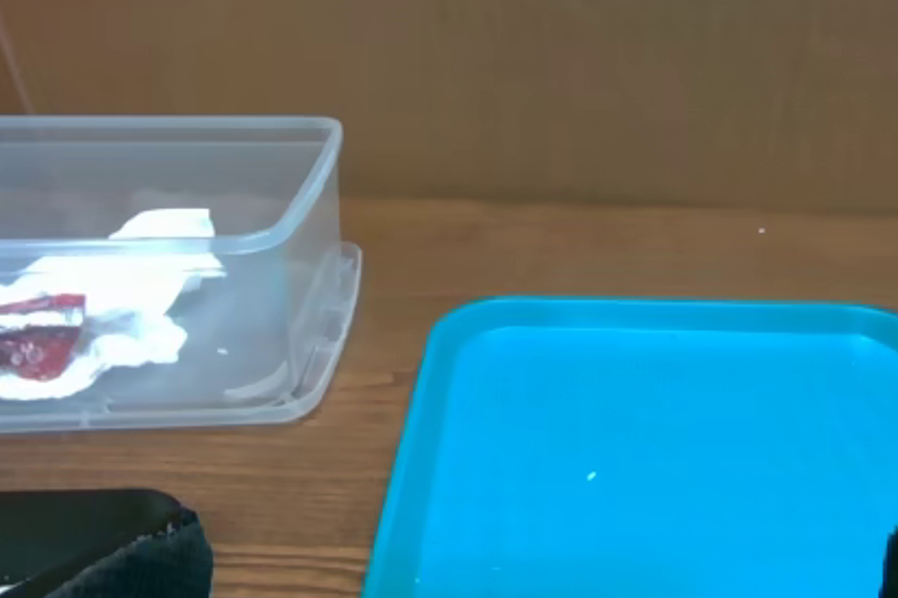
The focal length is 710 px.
Q1. Is the teal tray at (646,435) to the gripper's left or to its right? Answer in a sentence.
A1. That's right.

Q2. how far forward must the claw go to be level with the teal tray
In cm, please. Answer in a sentence.
A2. That'd be 22.1 cm.

